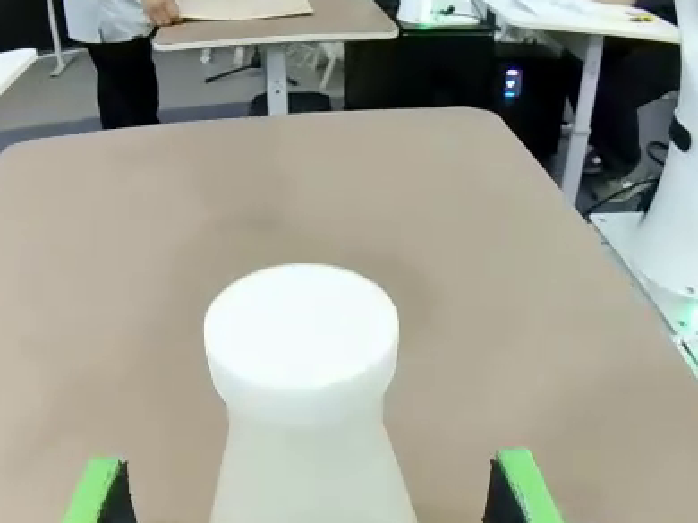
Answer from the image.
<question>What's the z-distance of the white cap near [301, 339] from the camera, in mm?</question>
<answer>Around 160 mm</answer>
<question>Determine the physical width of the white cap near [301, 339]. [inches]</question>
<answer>Around 1.9 in</answer>
